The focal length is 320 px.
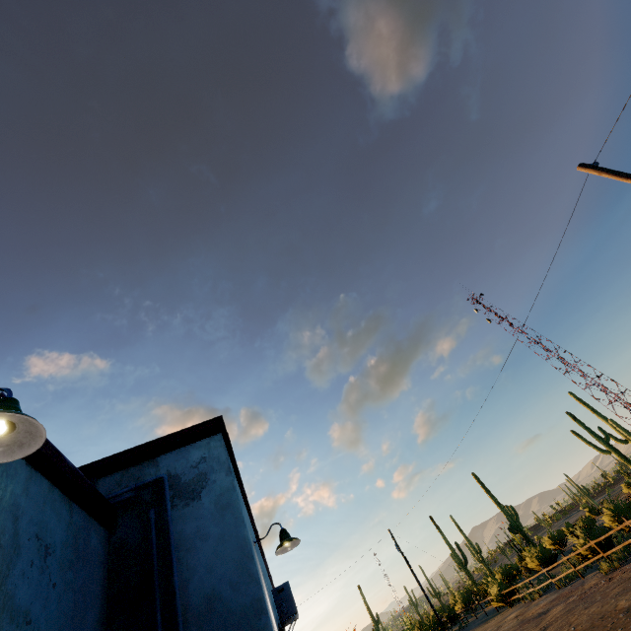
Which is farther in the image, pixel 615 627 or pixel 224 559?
pixel 615 627

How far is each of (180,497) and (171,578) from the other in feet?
2.94

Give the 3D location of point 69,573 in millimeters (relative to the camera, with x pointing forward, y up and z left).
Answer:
(3027, -2474, 2360)

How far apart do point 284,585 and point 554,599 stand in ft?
49.0

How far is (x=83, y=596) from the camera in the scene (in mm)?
3137

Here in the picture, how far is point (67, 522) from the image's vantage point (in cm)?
323

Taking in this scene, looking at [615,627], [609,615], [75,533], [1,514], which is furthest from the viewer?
[609,615]

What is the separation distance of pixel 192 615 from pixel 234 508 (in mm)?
1093

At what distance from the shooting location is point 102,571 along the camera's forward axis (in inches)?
142

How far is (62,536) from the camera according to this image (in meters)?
3.08

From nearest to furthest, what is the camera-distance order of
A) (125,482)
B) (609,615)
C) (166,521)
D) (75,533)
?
(75,533), (166,521), (125,482), (609,615)

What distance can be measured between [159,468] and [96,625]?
172 cm

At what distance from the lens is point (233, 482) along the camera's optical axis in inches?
179

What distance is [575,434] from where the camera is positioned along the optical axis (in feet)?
102

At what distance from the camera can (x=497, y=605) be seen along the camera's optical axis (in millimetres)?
21156

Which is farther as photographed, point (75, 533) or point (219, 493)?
point (219, 493)

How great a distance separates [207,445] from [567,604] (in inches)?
578

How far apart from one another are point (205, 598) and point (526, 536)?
41.3 m

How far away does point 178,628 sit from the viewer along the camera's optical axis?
3.29m

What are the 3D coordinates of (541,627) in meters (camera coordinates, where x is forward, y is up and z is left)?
(9.90, -9.79, -7.10)

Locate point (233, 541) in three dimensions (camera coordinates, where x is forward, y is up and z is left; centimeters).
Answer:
(399, -286, 104)

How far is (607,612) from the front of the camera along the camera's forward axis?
732 cm

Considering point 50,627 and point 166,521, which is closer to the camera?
point 50,627
